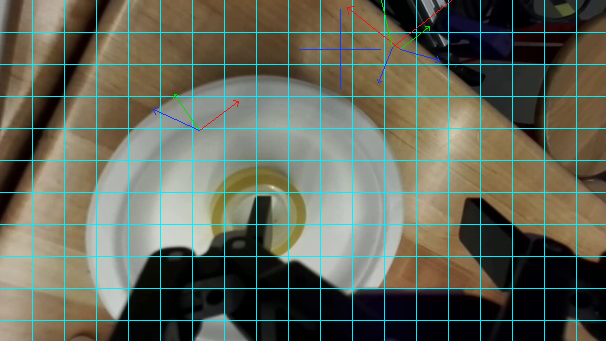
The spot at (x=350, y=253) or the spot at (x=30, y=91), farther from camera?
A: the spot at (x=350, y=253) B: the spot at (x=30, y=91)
A: the spot at (x=350, y=253)
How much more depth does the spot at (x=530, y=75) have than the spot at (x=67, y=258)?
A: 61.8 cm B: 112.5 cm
B: 112.5 cm
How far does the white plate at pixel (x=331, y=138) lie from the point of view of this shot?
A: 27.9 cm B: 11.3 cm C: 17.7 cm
C: 17.7 cm
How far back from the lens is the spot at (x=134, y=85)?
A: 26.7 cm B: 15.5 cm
B: 15.5 cm
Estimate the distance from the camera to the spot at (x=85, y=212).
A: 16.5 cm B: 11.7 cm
A: 16.5 cm
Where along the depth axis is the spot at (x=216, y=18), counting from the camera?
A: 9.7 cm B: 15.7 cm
B: 15.7 cm
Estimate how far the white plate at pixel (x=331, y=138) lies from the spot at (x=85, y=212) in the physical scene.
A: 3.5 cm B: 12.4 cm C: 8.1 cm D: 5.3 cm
B: 12.4 cm
